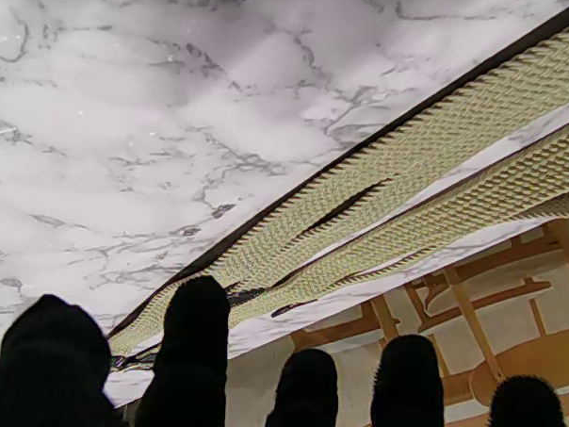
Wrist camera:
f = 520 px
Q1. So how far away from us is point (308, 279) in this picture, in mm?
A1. 374 mm.

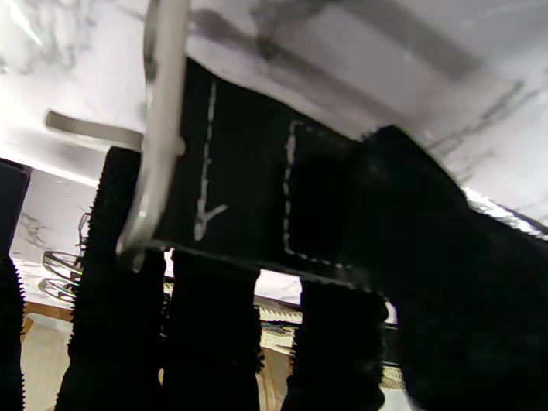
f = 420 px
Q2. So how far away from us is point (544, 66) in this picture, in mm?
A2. 94 mm.

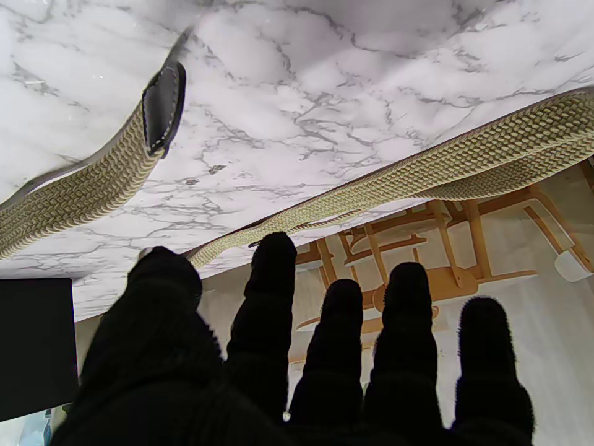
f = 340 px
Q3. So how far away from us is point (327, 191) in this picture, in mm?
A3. 324 mm.

